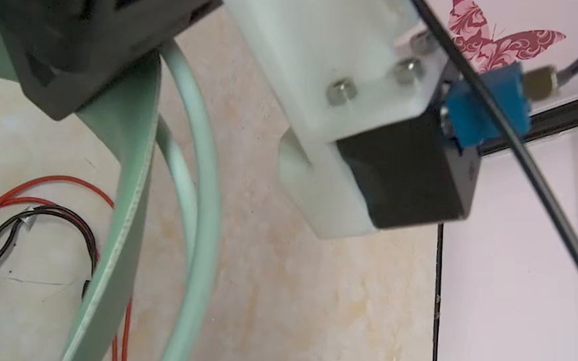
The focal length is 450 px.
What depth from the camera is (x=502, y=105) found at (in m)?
0.096

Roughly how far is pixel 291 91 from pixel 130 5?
0.035 meters

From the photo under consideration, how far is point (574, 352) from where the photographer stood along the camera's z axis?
571 millimetres

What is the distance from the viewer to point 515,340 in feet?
2.074

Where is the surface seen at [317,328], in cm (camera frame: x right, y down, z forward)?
(3.5, 16.2, 51.0)

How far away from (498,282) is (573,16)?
0.382m

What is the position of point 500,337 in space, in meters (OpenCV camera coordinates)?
(0.327, 0.227, 0.649)

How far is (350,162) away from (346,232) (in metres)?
0.021

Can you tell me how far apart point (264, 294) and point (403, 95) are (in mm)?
400

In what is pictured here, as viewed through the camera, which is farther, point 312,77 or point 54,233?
point 54,233

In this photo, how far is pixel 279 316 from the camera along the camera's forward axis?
18.76 inches

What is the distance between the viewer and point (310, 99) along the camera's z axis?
0.105 m

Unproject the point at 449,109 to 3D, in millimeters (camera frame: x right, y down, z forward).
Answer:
(38, -15, 102)

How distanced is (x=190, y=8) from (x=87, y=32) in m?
0.035

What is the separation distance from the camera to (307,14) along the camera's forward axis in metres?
0.102

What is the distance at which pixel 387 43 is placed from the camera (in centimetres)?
10.0

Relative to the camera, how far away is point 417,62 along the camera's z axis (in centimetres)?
9.7

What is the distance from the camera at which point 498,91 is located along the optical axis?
9.6cm
